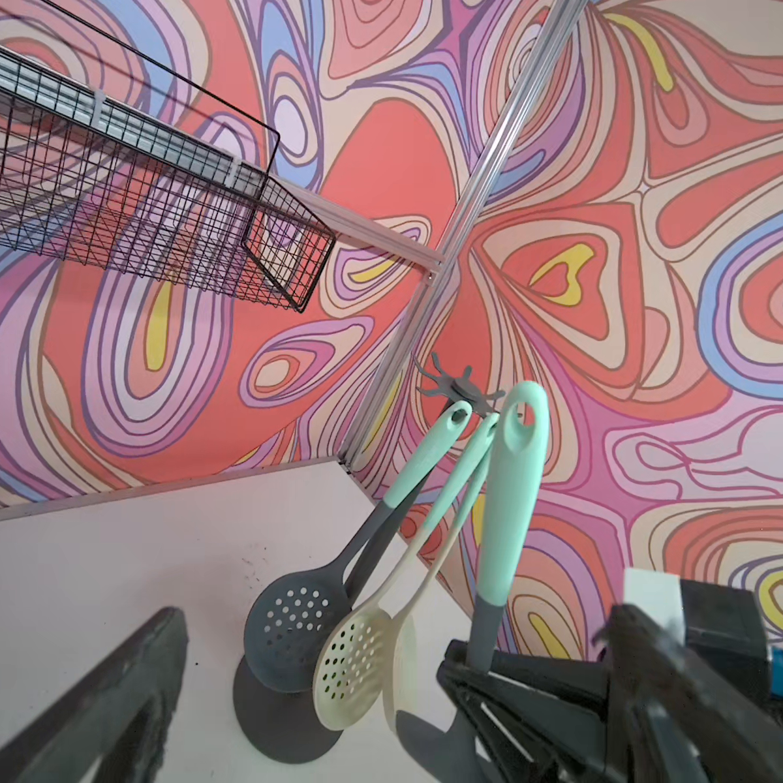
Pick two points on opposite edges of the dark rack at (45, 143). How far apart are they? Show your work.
Physical span ≈ 16.8 cm
Edge pixels: (23, 250), (60, 76)
Span in pixels = √((60 - 23)² + (250 - 76)²) = 178 px
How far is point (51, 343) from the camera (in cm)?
50.4
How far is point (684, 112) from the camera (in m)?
0.630
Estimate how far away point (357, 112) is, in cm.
61.2
